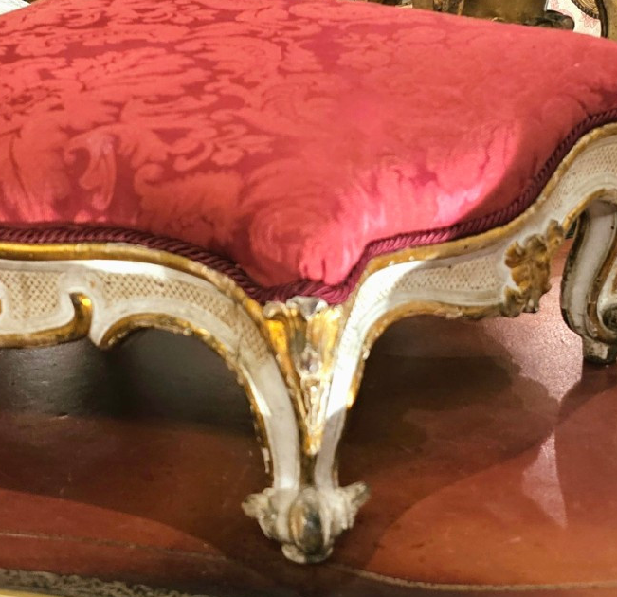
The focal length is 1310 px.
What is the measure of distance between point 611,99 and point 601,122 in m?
0.02

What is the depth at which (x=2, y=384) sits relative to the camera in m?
1.38

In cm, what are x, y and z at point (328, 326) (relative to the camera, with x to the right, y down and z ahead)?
(1, 2, 88)

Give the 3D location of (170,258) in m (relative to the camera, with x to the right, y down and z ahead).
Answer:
(-0.10, -0.03, 0.94)

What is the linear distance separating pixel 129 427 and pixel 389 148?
1.49 feet

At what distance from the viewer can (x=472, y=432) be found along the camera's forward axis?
1.25 meters

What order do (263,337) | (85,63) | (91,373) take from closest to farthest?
(263,337)
(85,63)
(91,373)

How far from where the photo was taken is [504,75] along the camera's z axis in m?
1.11

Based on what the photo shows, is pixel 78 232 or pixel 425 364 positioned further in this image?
pixel 425 364

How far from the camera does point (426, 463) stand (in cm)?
118

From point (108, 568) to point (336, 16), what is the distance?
0.58 meters

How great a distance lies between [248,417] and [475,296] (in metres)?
0.31

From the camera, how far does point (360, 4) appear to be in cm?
136

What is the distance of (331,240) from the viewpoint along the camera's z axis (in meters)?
0.86

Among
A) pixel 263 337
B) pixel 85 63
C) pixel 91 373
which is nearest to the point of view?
pixel 263 337

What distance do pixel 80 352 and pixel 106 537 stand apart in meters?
0.48

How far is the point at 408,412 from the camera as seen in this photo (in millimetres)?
1302

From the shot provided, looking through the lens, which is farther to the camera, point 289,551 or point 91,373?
point 91,373

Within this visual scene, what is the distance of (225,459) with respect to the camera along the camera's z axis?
119cm

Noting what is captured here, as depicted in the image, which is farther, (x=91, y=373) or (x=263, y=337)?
(x=91, y=373)

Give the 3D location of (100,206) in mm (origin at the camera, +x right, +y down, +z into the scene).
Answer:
(-153, -68, 956)

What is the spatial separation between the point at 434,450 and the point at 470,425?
7 cm

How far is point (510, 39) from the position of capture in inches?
47.0
